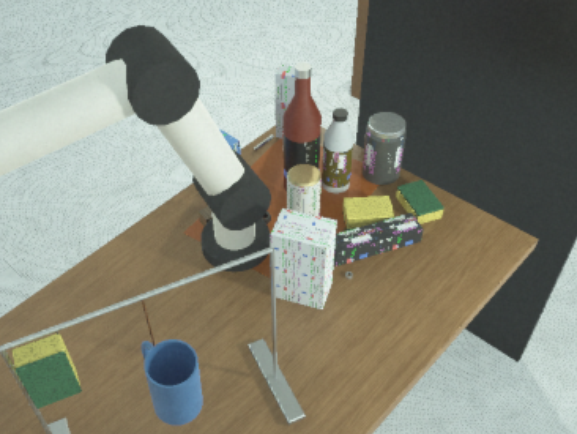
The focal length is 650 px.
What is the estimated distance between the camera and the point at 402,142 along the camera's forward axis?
4.447ft

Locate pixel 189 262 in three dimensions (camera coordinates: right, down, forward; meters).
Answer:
(-0.196, 0.091, 1.274)

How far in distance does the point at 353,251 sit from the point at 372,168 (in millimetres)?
226

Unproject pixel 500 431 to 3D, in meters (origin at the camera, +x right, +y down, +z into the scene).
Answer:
(0.590, 0.601, 1.891)

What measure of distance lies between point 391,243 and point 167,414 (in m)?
0.58

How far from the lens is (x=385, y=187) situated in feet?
4.67

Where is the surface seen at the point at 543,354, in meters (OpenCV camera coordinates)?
(0.772, 0.418, 2.067)

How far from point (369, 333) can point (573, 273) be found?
4.548ft

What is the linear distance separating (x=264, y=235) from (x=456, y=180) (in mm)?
732

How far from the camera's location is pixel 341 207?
138.0cm

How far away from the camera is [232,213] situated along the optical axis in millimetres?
1146

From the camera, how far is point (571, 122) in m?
1.48

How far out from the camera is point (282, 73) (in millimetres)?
1415

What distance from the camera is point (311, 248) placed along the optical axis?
1.09 m

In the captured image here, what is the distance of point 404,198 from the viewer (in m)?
1.36

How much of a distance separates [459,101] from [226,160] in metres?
0.79

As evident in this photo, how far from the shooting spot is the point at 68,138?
0.89 meters
